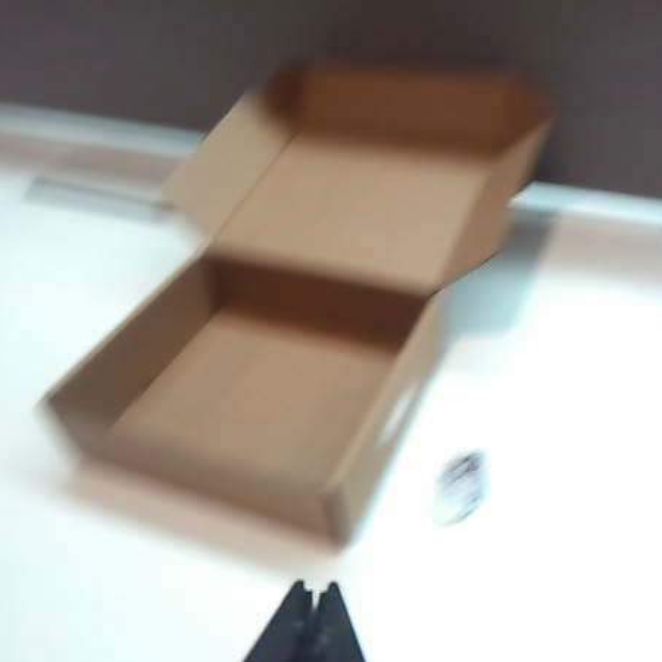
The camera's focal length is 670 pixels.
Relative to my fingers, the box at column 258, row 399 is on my left.
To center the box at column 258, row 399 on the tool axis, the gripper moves 9 cm to the left and 20 cm down.
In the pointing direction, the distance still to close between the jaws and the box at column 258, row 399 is 33 cm.
